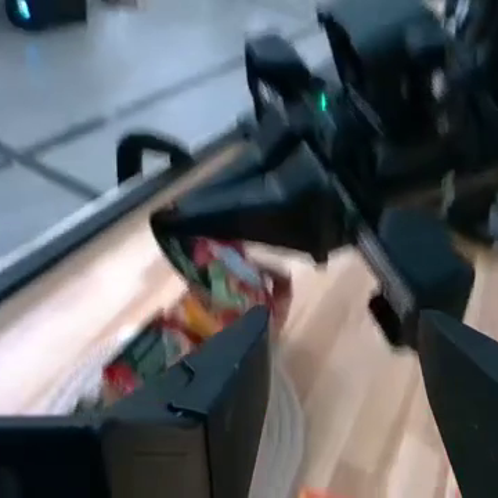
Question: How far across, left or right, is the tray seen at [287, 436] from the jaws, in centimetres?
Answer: 3.2 centimetres left.

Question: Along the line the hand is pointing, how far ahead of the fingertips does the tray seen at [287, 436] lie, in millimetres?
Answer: 186 millimetres.

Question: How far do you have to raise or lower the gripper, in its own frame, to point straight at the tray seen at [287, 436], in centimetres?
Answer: 20.2 centimetres down.

